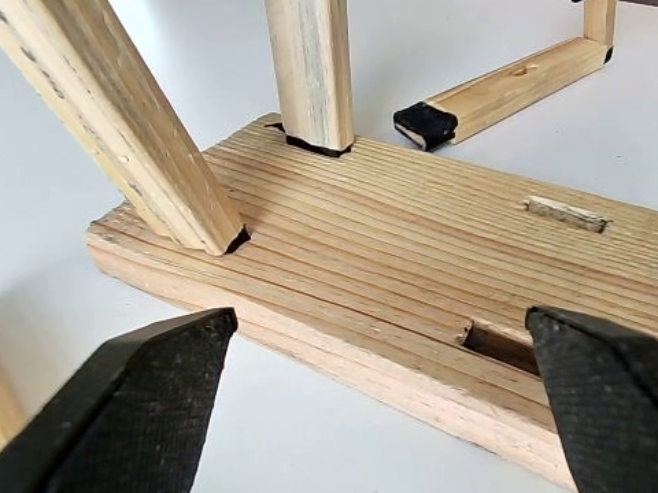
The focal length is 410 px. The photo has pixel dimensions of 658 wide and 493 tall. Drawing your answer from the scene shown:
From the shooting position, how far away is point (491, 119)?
0.304m

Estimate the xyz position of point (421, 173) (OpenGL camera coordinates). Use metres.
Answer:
(0.050, 0.039, -0.222)

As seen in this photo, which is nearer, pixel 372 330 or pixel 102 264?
pixel 372 330

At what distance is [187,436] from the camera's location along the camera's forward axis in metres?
0.076

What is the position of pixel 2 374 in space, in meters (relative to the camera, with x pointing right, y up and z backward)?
(-0.127, -0.051, -0.171)

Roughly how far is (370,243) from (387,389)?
0.065 m

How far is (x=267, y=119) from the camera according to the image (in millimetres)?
268

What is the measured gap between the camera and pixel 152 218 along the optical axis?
0.573 ft

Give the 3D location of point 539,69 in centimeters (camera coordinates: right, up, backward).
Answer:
(16.6, 13.9, -32.9)

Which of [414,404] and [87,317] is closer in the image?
[414,404]

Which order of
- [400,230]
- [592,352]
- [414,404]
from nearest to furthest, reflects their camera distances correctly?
[592,352]
[414,404]
[400,230]

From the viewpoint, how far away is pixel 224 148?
0.800 feet

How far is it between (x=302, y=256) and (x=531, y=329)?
0.105 m

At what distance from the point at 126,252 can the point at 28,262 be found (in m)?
0.076

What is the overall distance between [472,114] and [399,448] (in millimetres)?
235

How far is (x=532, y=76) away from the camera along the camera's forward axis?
1.063 feet

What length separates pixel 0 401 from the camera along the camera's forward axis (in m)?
0.150

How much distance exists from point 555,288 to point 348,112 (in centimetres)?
13.9

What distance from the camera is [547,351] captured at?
0.082 metres

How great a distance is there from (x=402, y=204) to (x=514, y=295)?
7.1 centimetres

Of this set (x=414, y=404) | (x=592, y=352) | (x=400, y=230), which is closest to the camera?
(x=592, y=352)

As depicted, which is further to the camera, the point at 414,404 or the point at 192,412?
the point at 414,404

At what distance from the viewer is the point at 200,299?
0.175m
